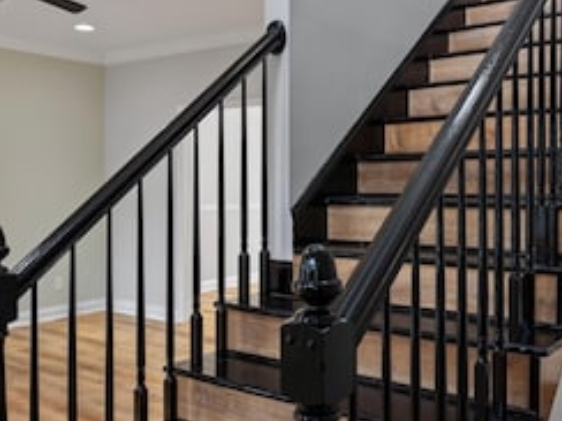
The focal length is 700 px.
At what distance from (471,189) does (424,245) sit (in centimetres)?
32

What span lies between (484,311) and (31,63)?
19.2 ft

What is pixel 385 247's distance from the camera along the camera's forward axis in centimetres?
120

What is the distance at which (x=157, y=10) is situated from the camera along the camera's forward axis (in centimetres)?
543

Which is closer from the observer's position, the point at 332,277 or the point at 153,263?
the point at 332,277

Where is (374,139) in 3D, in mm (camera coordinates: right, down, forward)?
(424, -325, 3133)

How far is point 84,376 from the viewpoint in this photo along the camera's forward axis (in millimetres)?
4767

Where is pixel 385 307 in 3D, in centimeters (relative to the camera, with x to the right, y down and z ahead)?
(19, 17, 125)

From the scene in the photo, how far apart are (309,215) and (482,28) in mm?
1464

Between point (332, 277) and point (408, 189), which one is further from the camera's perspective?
point (408, 189)

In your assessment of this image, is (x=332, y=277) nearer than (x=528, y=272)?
Yes

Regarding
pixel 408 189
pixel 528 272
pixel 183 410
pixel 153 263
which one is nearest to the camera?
pixel 408 189

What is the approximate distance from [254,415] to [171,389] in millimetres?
332

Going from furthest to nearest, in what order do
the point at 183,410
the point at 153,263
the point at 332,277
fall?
1. the point at 153,263
2. the point at 183,410
3. the point at 332,277

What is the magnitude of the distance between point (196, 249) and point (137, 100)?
4645 mm

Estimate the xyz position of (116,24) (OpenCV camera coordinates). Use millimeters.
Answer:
(-1389, -1583, 5883)

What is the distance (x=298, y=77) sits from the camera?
2.71 metres

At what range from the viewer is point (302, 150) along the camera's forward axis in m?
2.78

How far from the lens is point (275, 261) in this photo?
2700mm

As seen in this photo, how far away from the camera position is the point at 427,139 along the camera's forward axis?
2952mm

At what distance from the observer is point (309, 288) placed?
1.04 metres

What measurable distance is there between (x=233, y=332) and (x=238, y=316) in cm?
6

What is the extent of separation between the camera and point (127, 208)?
274 inches
